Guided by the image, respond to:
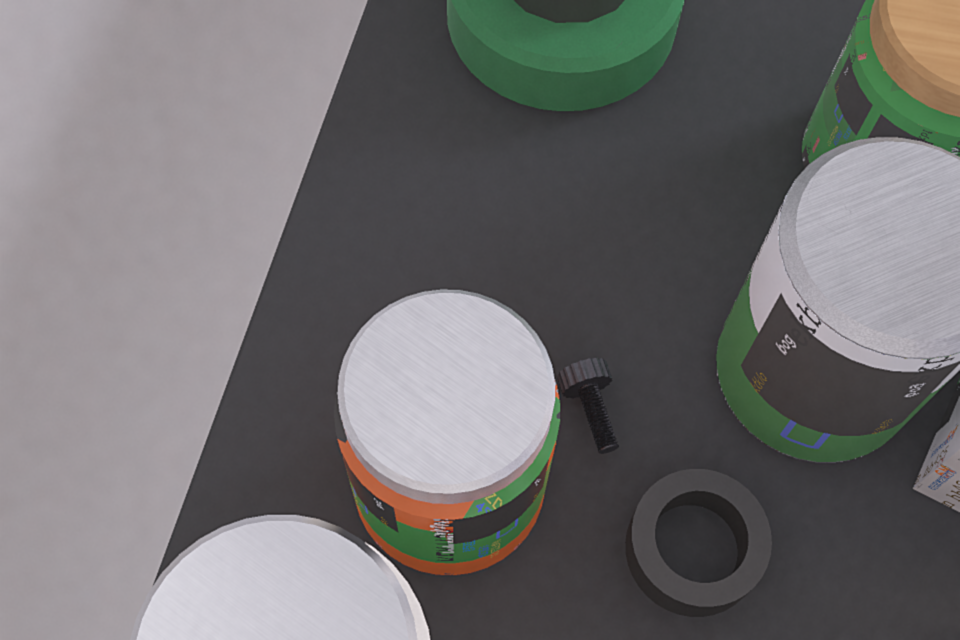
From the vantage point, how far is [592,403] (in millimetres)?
455

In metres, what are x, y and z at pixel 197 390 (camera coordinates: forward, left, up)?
(1.034, 0.231, -0.058)

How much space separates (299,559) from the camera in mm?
294

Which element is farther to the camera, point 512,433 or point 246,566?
point 512,433

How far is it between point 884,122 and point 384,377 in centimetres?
20.1

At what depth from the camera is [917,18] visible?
1.369 feet

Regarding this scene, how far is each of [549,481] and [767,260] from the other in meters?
0.119

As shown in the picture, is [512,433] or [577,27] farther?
[577,27]

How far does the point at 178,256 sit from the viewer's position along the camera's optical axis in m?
0.910

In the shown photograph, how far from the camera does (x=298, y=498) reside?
1.485ft

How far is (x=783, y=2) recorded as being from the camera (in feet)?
1.782

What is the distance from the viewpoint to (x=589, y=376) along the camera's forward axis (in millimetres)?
453

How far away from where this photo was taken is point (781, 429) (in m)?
0.441

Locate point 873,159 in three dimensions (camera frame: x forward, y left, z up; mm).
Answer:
(385, -120, 49)

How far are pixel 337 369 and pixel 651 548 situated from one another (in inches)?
5.27

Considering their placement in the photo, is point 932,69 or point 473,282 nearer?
point 932,69

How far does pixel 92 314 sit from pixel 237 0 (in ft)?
0.865
